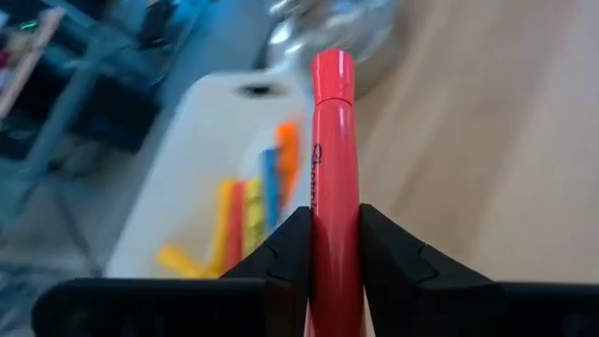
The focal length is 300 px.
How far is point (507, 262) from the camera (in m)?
0.161
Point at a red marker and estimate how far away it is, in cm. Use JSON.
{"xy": [333, 149], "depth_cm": 10.2}
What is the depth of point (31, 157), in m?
2.124
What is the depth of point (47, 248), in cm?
262.0
